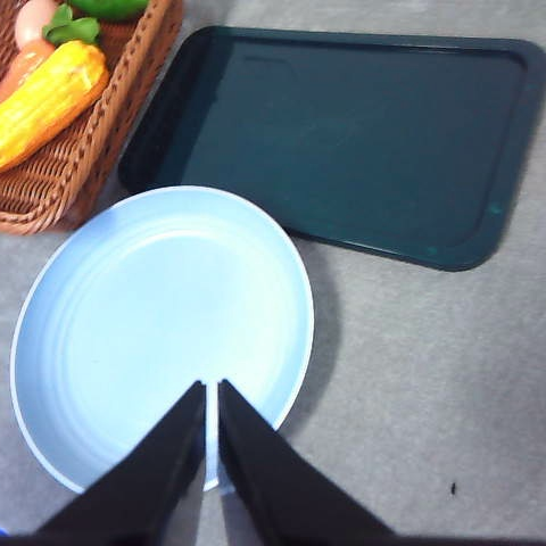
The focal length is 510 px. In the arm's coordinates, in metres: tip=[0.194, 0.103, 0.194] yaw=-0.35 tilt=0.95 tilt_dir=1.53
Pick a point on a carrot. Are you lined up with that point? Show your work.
Carrot: pixel (36, 50)
Going straight down, the gripper lands at: (338, 486)
Offset right in the image: about -0.200 m
Offset up in the image: about 0.338 m
Image right, in the arm's axes = (cos(yaw), sin(yaw)) = (cos(-0.35), sin(-0.35)) = (0.939, -0.343)
Image up, in the arm's axes = (-sin(yaw), cos(yaw)) = (0.343, 0.939)
Move = offset right * image right + offset up * image up = -0.200 * (0.939, -0.343) + 0.338 * (0.343, 0.939) = (-0.072, 0.386) m
Goal = tip + move = (0.194, 0.103) + (-0.072, 0.386) = (0.122, 0.489) m
Length of the move = sqrt((-0.072)^2 + 0.386^2) = 0.393 m
Lined up (within 0.02 m)? 0.393 >= 0.02, so no
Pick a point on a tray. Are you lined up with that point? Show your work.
Tray: pixel (380, 145)
Going straight down, the gripper lands at: (338, 486)
Offset right in the image: about 0.052 m
Offset up in the image: about 0.200 m
Image right, in the arm's axes = (cos(yaw), sin(yaw)) = (cos(-0.35), sin(-0.35)) = (0.939, -0.343)
Image up, in the arm's axes = (-sin(yaw), cos(yaw)) = (0.343, 0.939)
Move = offset right * image right + offset up * image up = 0.052 * (0.939, -0.343) + 0.200 * (0.343, 0.939) = (0.117, 0.170) m
Goal = tip + move = (0.194, 0.103) + (0.117, 0.170) = (0.311, 0.273) m
Length of the move = sqrt(0.117^2 + 0.170^2) = 0.206 m
Lined up (within 0.02 m)? 0.206 >= 0.02, so no
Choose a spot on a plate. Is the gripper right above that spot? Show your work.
Plate: pixel (181, 287)
Going straight down, the gripper lands at: (338, 486)
Offset right in the image: about -0.088 m
Offset up in the image: about 0.125 m
Image right, in the arm's axes = (cos(yaw), sin(yaw)) = (cos(-0.35), sin(-0.35)) = (0.939, -0.343)
Image up, in the arm's axes = (-sin(yaw), cos(yaw)) = (0.343, 0.939)
Move = offset right * image right + offset up * image up = -0.088 * (0.939, -0.343) + 0.125 * (0.343, 0.939) = (-0.040, 0.148) m
Goal = tip + move = (0.194, 0.103) + (-0.040, 0.148) = (0.154, 0.251) m
Length of the move = sqrt((-0.040)^2 + 0.148^2) = 0.153 m
Lined up (within 0.02 m)? 0.153 >= 0.02, so no
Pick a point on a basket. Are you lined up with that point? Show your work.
Basket: pixel (32, 187)
Going straight down, the gripper lands at: (338, 486)
Offset right in the image: about -0.216 m
Offset up in the image: about 0.231 m
Image right, in the arm's axes = (cos(yaw), sin(yaw)) = (cos(-0.35), sin(-0.35)) = (0.939, -0.343)
Image up, in the arm's axes = (-sin(yaw), cos(yaw)) = (0.343, 0.939)
Move = offset right * image right + offset up * image up = -0.216 * (0.939, -0.343) + 0.231 * (0.343, 0.939) = (-0.124, 0.291) m
Goal = tip + move = (0.194, 0.103) + (-0.124, 0.291) = (0.070, 0.394) m
Length of the move = sqrt((-0.124)^2 + 0.291^2) = 0.316 m
Lined up (within 0.02 m)? 0.316 >= 0.02, so no
